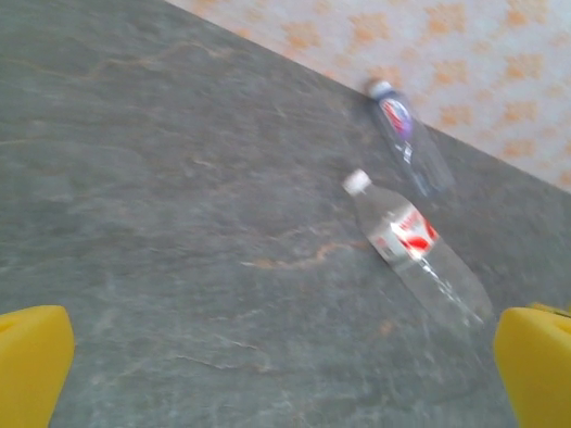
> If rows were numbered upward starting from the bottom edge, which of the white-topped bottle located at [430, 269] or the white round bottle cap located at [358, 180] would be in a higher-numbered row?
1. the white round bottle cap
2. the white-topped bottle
1
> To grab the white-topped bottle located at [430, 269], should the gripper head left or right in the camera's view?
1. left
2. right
2
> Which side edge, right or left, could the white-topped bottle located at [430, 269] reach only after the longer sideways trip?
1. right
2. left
2
